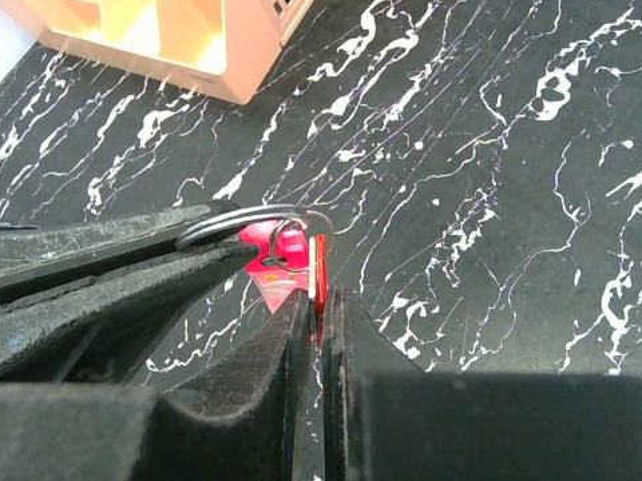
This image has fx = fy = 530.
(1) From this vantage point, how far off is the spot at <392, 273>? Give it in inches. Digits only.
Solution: 13.7
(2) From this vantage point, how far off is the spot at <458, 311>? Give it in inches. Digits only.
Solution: 12.7
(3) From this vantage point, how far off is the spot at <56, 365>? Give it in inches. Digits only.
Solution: 4.9
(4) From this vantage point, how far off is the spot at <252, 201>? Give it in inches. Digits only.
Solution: 16.4
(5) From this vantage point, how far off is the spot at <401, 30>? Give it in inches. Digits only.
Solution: 16.9
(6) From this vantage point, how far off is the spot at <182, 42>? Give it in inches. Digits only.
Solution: 18.9
